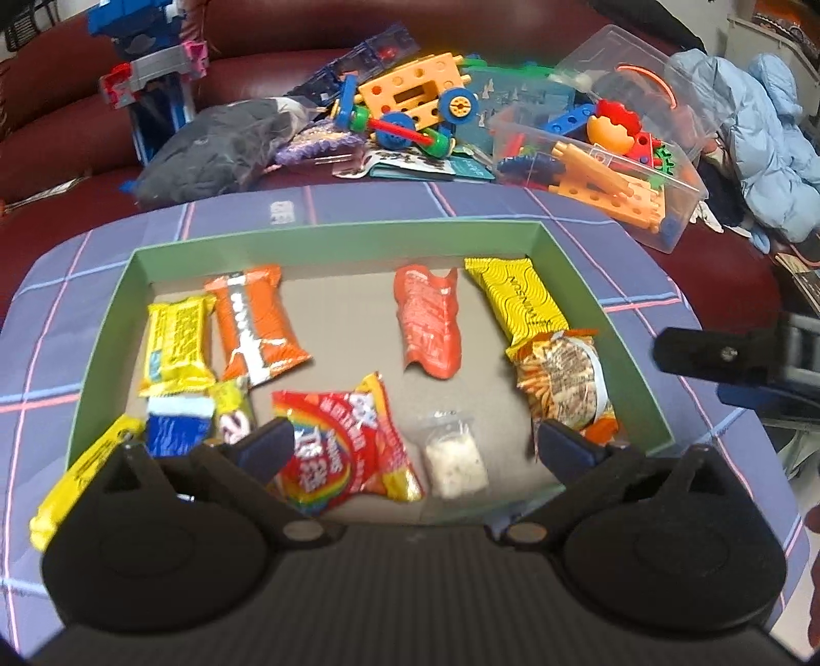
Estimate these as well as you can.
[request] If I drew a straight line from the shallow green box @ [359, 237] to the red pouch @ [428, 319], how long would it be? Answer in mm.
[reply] Around 93 mm, point to point.
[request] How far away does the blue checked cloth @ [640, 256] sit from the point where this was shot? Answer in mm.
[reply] Maybe 468 mm.
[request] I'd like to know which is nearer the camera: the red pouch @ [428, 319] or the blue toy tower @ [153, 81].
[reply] The red pouch is closer.
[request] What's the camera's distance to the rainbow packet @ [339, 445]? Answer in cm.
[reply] The depth is 21.0 cm.
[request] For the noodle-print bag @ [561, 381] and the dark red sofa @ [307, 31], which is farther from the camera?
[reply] The dark red sofa is more distant.
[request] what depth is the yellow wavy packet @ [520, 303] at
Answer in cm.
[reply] Close to 31.1 cm.
